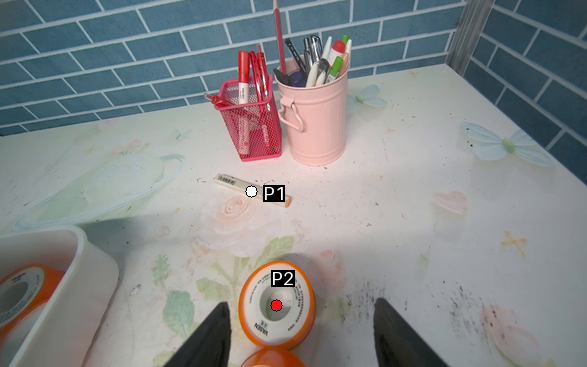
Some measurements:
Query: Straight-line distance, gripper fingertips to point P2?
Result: 139mm.
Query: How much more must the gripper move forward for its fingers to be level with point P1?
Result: 209mm.
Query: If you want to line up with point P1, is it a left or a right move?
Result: Left.
